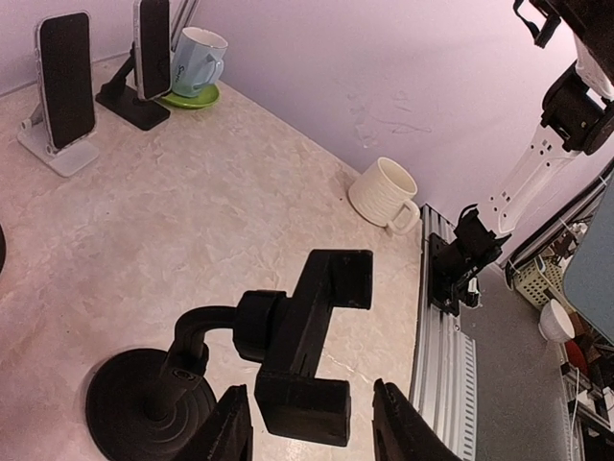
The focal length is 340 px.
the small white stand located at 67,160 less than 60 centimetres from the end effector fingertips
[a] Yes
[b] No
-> a
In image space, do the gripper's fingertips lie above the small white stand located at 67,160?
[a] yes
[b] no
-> b
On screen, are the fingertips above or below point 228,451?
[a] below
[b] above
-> b
